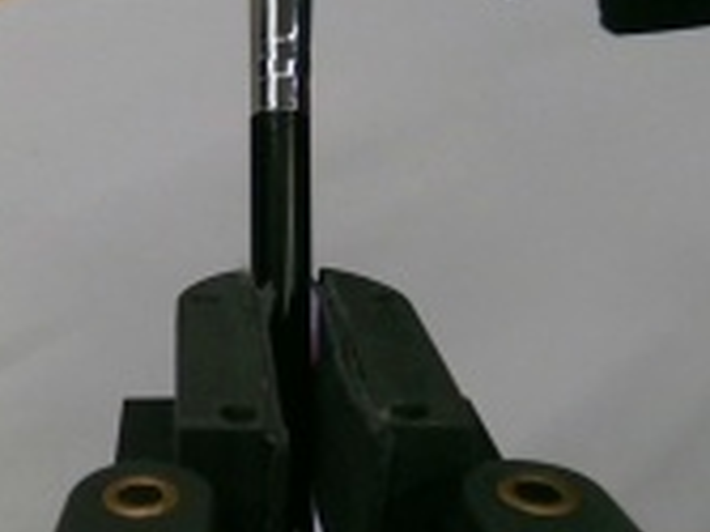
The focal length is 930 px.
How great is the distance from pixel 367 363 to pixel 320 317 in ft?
0.034

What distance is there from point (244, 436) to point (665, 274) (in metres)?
0.290

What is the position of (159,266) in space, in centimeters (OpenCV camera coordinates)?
(-6.7, 0.0, 31.0)

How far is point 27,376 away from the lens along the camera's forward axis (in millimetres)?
266

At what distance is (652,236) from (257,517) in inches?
11.96

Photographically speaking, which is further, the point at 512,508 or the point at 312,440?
the point at 312,440

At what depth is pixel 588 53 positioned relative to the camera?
453 millimetres

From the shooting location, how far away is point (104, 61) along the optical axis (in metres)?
0.404

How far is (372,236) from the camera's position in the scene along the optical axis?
1.105ft

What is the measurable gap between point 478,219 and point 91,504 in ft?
0.963

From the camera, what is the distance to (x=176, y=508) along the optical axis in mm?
66

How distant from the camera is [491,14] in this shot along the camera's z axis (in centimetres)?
47.0

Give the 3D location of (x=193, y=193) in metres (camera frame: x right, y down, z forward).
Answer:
(-0.061, -0.027, 0.342)

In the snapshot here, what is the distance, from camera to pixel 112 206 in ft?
1.084

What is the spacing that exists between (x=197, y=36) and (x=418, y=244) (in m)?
0.165

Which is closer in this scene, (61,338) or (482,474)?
(482,474)

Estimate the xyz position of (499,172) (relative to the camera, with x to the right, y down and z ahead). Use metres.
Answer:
(0.054, -0.036, 0.373)

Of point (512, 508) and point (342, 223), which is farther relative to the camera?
point (342, 223)

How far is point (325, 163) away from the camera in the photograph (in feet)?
1.199

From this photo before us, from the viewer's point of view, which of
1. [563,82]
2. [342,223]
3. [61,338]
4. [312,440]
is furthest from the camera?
[563,82]

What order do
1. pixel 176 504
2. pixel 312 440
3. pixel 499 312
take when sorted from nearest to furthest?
pixel 176 504 < pixel 312 440 < pixel 499 312

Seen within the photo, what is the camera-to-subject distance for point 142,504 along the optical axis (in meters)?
0.067

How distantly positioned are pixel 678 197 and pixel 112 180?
0.701 ft
